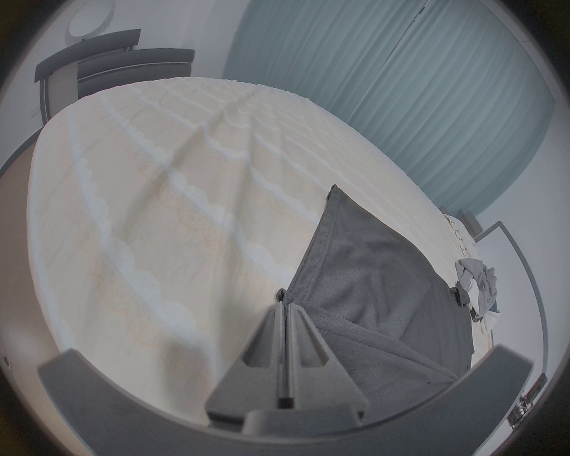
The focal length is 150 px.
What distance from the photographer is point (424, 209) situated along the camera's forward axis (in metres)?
0.545

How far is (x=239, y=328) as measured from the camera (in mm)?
84

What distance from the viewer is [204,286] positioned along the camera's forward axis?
0.294 ft

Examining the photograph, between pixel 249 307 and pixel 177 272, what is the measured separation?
0.053 m

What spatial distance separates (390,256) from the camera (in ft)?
0.608

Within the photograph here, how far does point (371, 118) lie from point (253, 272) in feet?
5.270

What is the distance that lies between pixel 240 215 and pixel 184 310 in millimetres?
83

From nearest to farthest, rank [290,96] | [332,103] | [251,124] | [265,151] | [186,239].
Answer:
[186,239] → [265,151] → [251,124] → [290,96] → [332,103]

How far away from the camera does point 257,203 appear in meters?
0.149

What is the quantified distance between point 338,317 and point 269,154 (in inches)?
8.36

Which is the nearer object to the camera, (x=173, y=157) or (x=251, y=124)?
(x=173, y=157)

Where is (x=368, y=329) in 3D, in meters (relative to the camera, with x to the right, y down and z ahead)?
(0.070, 0.085, 0.105)

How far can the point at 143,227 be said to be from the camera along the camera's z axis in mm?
89

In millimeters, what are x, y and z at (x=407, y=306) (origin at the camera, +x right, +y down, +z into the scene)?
(146, 93, 141)

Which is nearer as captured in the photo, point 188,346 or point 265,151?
point 188,346

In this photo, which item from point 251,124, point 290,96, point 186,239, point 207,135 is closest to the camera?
point 186,239

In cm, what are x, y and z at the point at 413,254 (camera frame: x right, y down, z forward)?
(21.3, 4.3, 20.7)

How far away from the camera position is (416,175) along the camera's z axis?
44.81 inches

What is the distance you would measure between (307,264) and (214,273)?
0.074 m

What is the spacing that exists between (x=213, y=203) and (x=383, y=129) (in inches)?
62.79

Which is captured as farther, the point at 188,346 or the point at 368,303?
the point at 368,303

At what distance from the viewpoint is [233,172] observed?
15.5 centimetres

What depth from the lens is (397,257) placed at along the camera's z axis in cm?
19.1
